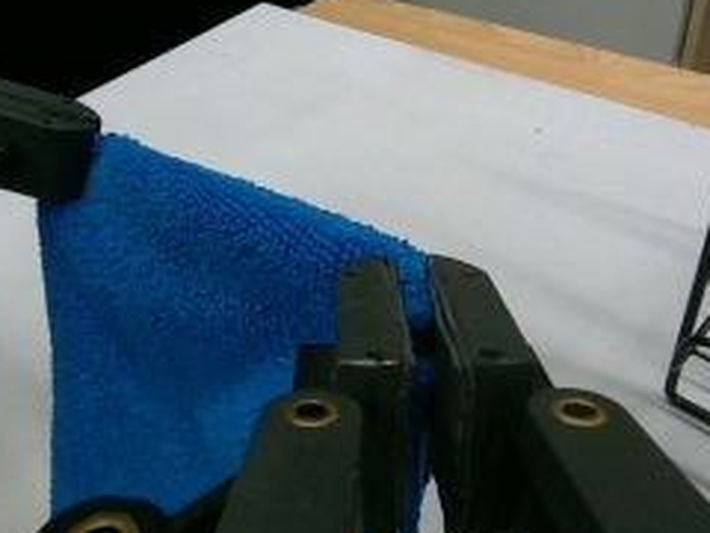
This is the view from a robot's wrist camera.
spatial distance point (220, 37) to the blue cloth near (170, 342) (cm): 48
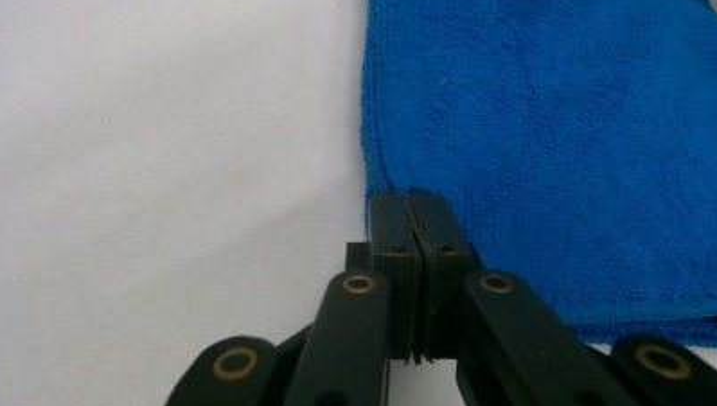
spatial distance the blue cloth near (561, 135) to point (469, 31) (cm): 5
